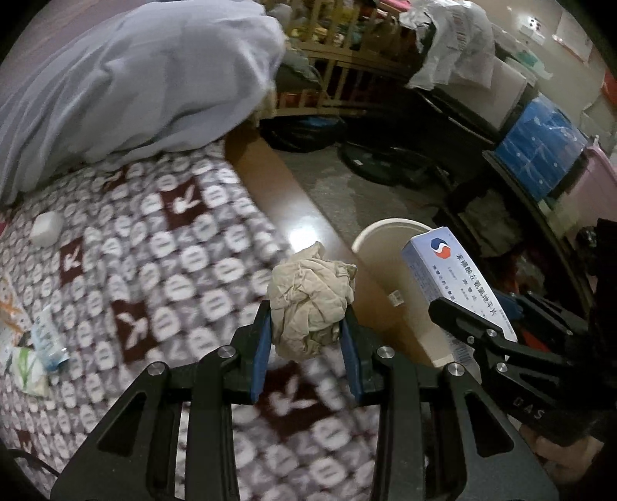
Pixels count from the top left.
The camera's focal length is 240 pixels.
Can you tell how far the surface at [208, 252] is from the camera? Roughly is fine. Approximately 214 mm.
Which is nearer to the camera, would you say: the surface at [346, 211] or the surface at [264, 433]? The surface at [264, 433].
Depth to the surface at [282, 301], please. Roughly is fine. Approximately 103 mm.
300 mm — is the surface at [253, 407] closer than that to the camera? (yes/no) Yes.
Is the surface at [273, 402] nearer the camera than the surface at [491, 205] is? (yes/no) Yes.
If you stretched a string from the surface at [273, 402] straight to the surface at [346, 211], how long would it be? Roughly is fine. Approximately 840 mm.
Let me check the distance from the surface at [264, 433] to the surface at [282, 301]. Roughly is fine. Approximately 120 mm.
